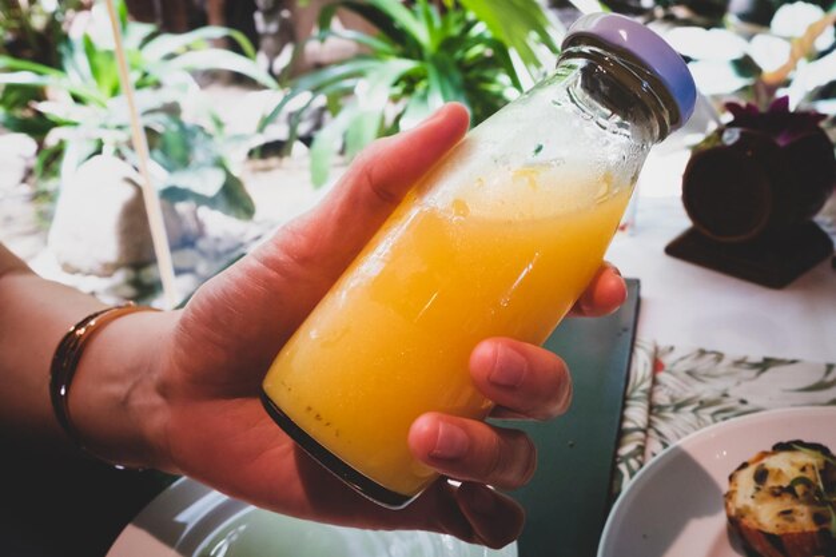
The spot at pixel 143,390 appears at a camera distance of 36.3 centimetres.
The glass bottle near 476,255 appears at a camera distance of 28.2 centimetres.
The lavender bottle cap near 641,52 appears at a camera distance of 28.1 centimetres.
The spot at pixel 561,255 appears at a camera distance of 29.1 centimetres.
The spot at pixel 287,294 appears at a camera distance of 34.0 centimetres.
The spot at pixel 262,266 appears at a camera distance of 33.7 centimetres.
